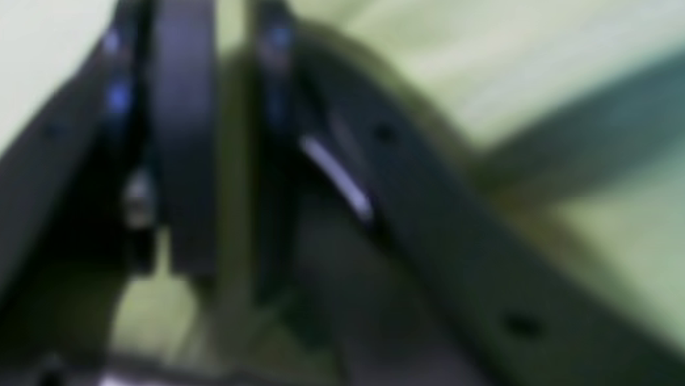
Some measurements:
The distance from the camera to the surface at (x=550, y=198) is 0.105 metres.
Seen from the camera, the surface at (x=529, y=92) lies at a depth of 0.102 metres.
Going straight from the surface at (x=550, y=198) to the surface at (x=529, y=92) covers 0.015 metres.
